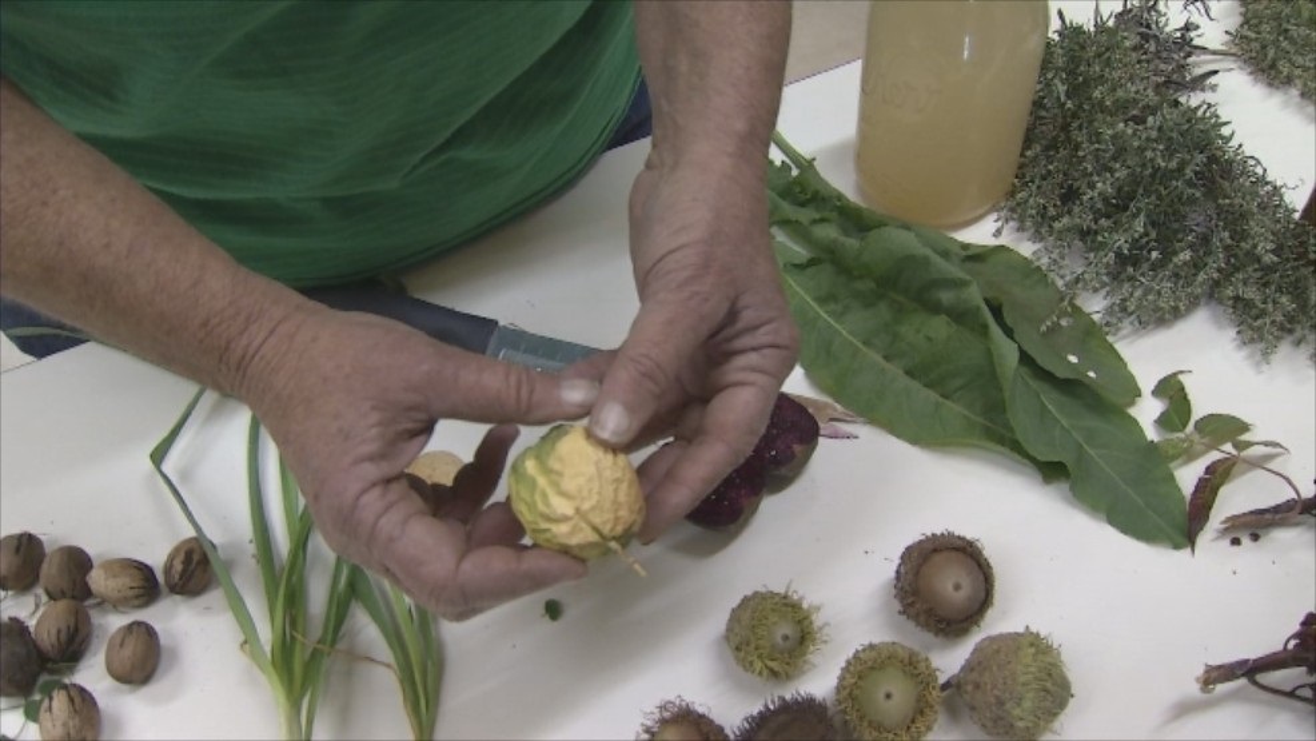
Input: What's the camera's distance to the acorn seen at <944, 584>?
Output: about 716 mm
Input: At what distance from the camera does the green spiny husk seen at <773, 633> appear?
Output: about 709 mm
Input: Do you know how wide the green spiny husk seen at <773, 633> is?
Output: about 41 mm
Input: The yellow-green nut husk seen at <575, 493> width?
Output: about 55 mm
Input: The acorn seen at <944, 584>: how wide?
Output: about 42 mm
